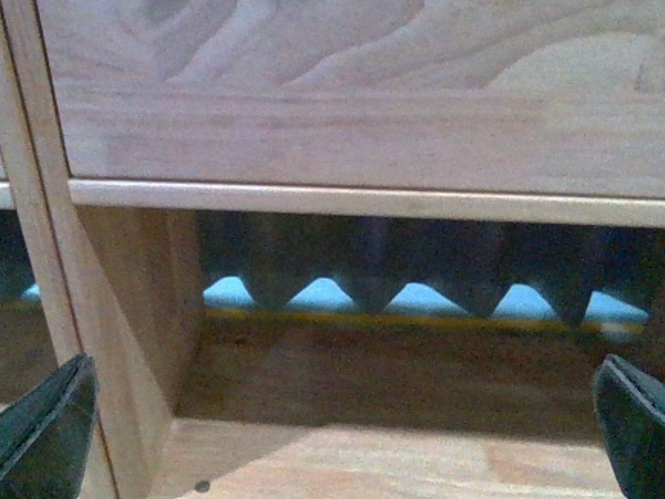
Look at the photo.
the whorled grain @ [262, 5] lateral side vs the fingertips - left
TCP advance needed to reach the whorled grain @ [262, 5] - 0.255 m
